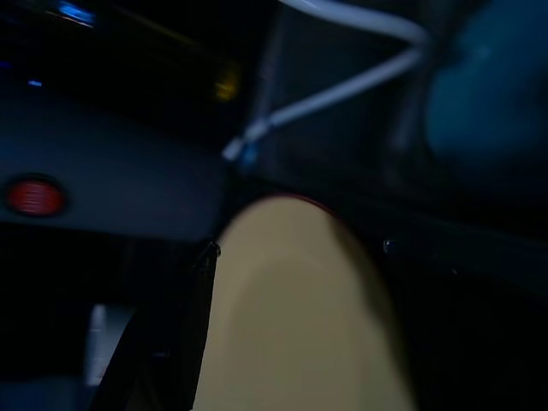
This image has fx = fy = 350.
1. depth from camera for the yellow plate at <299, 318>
20.3 centimeters
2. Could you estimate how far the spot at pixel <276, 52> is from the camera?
37.2 centimeters
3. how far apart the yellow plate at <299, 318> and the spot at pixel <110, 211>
21.0 centimeters
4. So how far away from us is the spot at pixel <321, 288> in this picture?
19.8 centimeters
